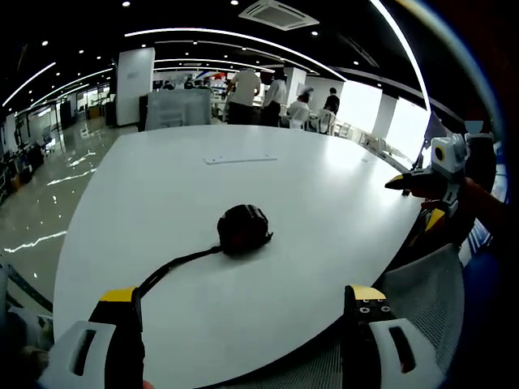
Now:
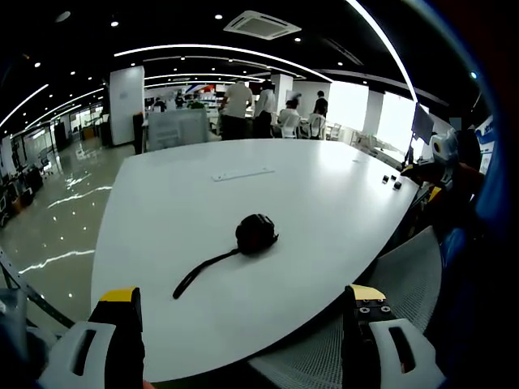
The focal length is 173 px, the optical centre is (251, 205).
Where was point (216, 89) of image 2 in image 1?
[227, 77]
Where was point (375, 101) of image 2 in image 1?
[387, 105]
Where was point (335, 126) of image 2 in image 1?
[344, 125]
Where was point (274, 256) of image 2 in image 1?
[267, 259]
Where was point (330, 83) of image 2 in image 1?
[343, 81]
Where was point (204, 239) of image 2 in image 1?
[183, 230]
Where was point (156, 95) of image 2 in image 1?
[166, 78]
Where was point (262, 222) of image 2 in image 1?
[252, 216]
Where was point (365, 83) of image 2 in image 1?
[379, 85]
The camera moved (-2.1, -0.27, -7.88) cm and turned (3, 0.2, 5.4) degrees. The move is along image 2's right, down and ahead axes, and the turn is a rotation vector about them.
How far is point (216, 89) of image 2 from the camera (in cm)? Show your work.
Match in image 1: (227, 77)
Lens distortion: too large to triangulate
Depth by eye ≈ 524.9 cm
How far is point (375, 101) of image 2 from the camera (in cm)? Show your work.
Match in image 1: (387, 105)
Lens distortion: too large to triangulate
Depth by eye ≈ 324.9 cm
